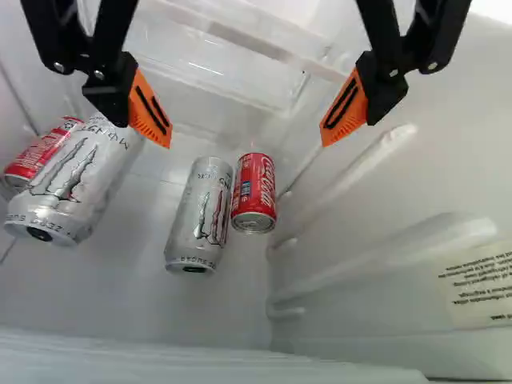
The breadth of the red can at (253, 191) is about 5.2 cm.
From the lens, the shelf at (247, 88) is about 36.8 cm away.
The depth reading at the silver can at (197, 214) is 21.8 cm.
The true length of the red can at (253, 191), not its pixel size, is 10.6 cm.
